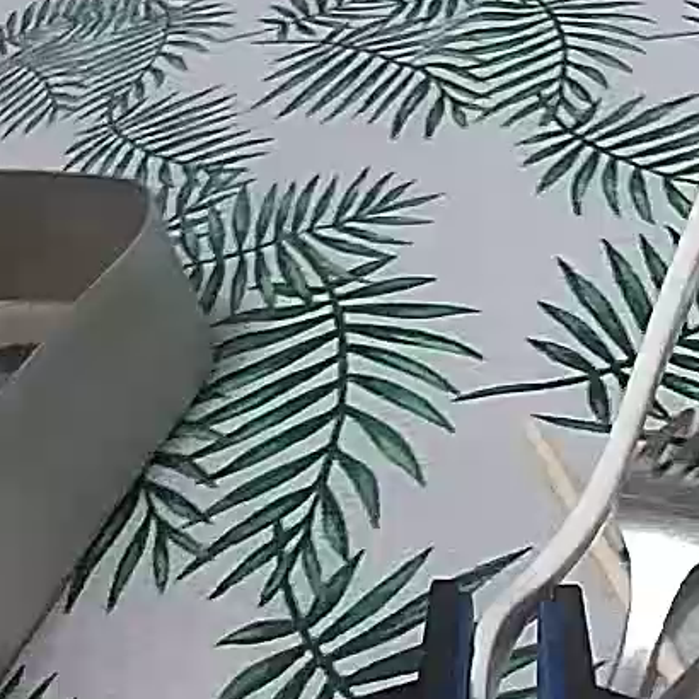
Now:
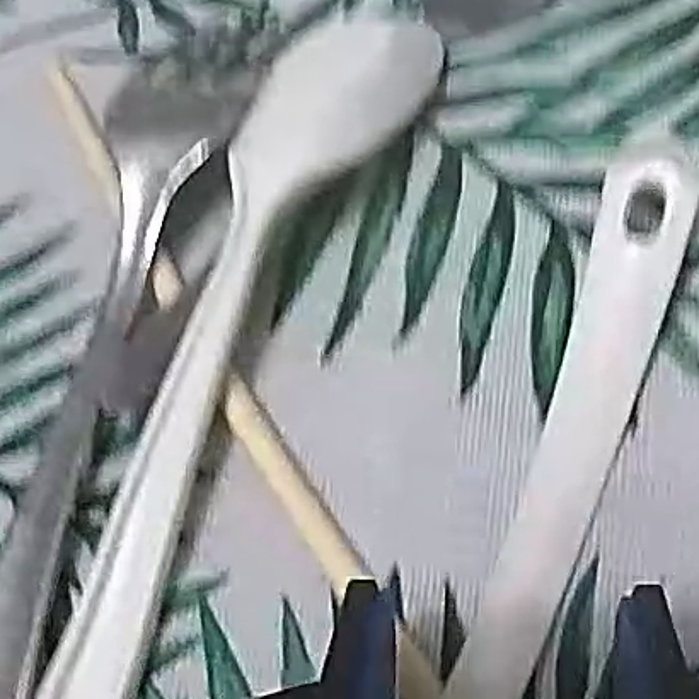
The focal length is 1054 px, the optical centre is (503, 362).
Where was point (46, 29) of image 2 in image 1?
[516, 384]
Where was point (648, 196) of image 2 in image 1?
out of view
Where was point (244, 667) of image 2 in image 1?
out of view
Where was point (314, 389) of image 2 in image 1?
out of view
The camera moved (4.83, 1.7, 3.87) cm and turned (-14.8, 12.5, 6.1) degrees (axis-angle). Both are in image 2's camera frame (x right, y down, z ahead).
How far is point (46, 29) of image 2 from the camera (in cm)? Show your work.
In image 1: (516, 384)
Lens distortion: too large to triangulate
Depth by eye: about 22.0 cm
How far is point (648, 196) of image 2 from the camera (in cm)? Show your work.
In image 1: out of view, so can't triangulate
Depth by eye: about 17.9 cm
